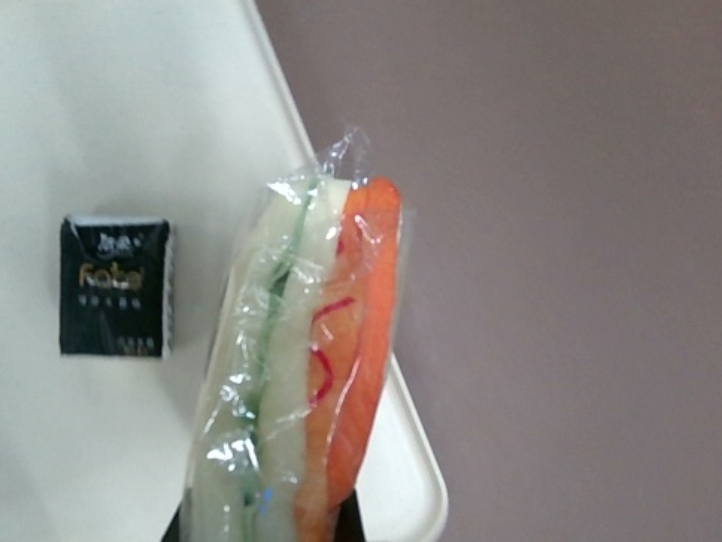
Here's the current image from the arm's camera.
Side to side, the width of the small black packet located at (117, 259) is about 5 cm.
